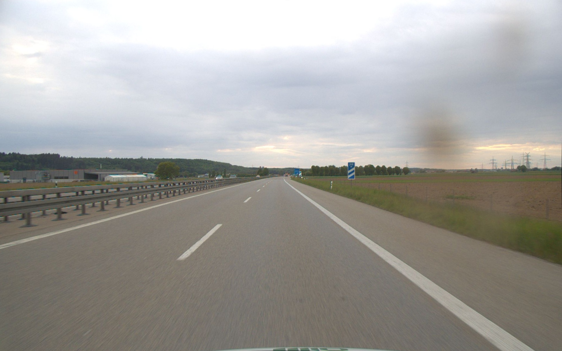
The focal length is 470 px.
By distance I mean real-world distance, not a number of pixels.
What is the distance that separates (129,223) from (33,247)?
16.6ft

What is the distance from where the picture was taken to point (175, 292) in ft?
20.4

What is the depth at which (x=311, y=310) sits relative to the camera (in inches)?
216

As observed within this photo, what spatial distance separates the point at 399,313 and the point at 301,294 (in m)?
1.28

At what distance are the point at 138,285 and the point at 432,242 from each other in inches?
281

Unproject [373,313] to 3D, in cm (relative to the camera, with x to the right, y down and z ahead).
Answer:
(100, 154, 539)

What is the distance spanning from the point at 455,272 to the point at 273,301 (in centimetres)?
341

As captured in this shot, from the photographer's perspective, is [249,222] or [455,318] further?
[249,222]

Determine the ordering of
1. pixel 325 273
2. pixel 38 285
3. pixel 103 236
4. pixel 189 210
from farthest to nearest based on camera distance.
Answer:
pixel 189 210
pixel 103 236
pixel 325 273
pixel 38 285

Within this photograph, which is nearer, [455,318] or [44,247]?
[455,318]

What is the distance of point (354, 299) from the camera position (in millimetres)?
5911

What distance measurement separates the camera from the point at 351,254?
30.6ft

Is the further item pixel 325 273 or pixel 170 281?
pixel 325 273

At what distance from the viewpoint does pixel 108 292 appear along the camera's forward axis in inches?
245

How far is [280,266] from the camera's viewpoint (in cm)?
806

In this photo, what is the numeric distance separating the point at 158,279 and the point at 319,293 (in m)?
2.43

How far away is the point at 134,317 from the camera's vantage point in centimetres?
516

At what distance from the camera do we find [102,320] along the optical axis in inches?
196

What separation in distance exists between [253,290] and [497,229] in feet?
25.7

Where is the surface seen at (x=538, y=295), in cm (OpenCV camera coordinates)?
(331, 154, 619)

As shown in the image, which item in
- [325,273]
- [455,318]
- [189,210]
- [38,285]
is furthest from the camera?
[189,210]

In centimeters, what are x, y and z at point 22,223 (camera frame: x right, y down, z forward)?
(-898, 166, 1612)

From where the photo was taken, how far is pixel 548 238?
952cm
